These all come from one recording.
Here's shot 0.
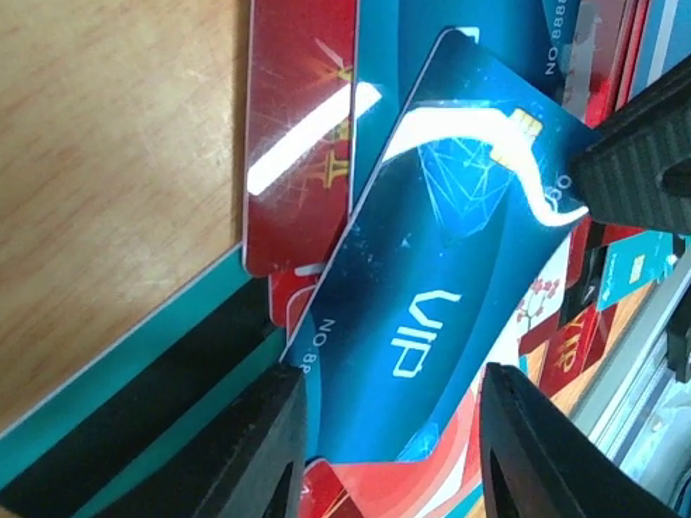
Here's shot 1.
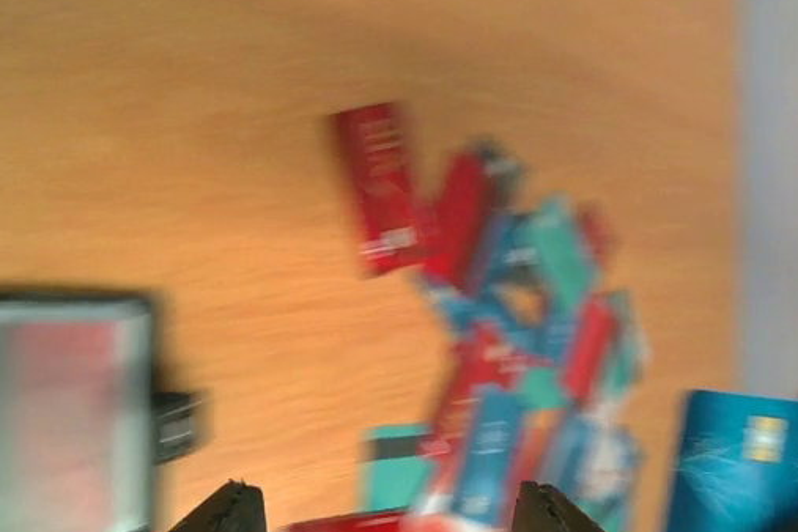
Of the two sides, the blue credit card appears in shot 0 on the right.
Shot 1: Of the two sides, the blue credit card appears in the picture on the right.
